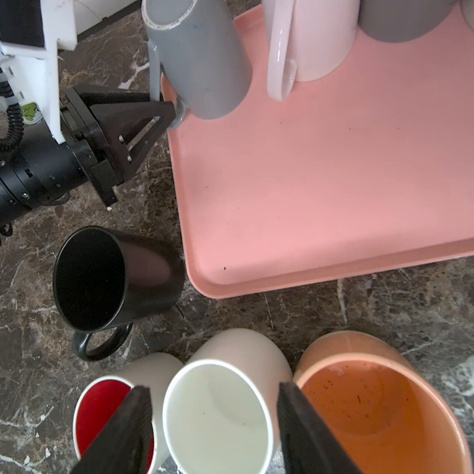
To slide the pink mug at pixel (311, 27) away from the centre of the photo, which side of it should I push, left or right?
left
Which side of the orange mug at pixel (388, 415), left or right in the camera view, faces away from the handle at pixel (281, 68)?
right
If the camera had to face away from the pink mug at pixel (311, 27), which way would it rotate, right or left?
left
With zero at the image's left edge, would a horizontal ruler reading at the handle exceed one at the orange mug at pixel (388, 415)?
no
